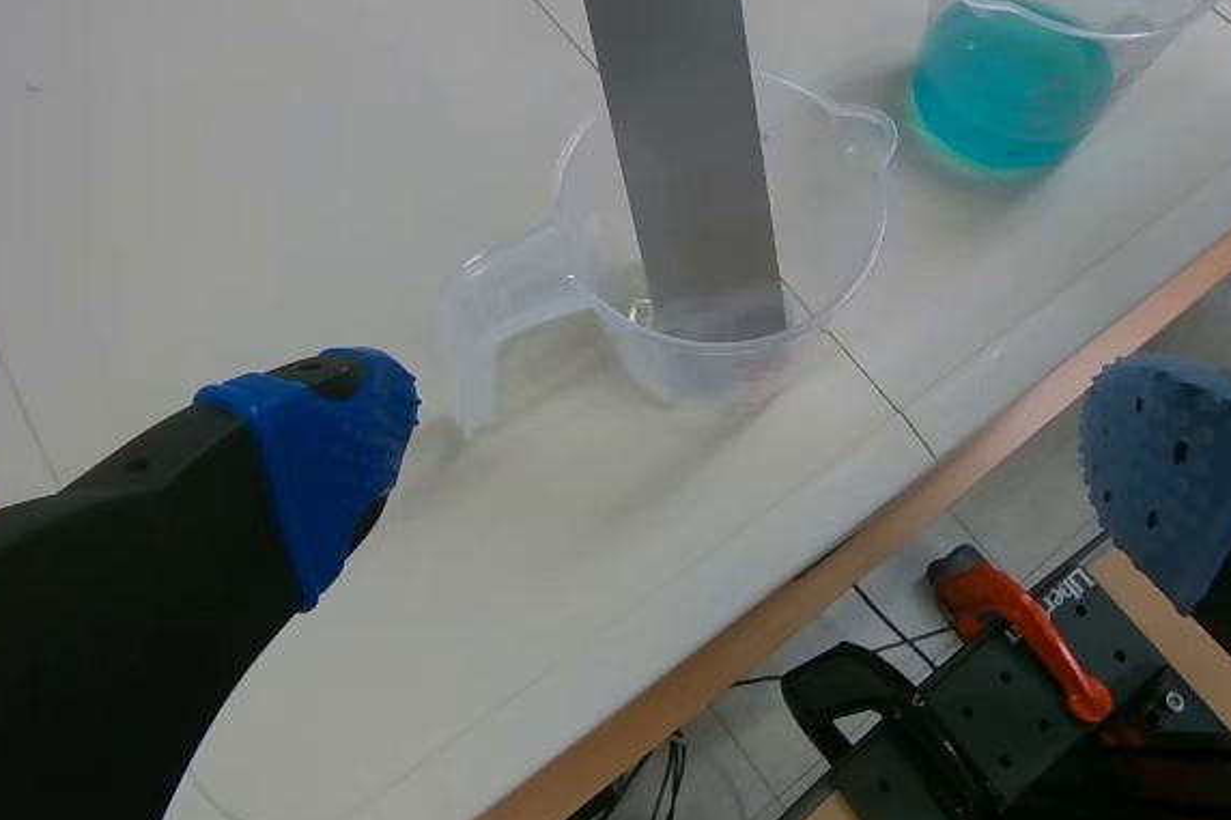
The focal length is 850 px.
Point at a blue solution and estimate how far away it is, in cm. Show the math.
Location: (1010, 91)
Opposite edges: (918, 66), (1093, 122)
Apparent size = √((1093 - 918)² + (122 - 66)²) = 184 px
True size ≈ 7.0 cm
Depth = focal length · true size / apparent size = 850 · 7.0 / 184 = 32.3 cm
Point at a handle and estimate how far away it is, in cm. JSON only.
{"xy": [513, 289], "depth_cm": 29.7}
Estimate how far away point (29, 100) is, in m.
0.343
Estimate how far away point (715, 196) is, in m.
0.270
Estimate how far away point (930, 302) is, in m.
0.327
